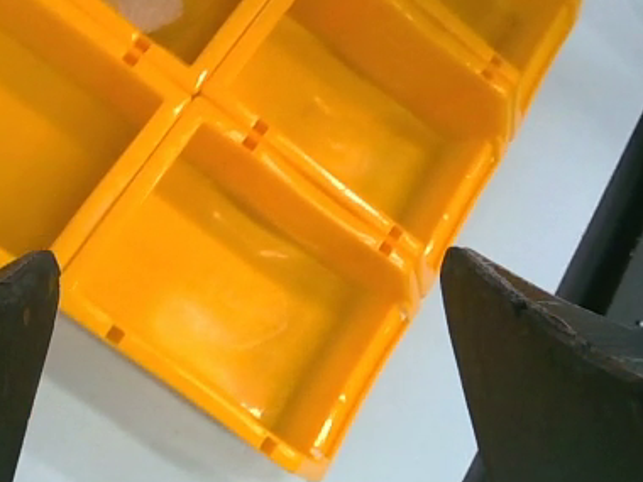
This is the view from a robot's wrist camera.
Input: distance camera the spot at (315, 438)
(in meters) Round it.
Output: Maybe 0.36 m.
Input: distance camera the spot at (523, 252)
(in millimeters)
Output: Looks like 476 mm.
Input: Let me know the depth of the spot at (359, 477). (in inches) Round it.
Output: It's 16 in away.
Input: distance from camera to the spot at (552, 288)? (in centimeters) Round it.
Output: I'd say 48 cm.
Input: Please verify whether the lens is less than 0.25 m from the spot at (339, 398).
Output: Nope
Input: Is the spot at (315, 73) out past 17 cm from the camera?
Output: Yep
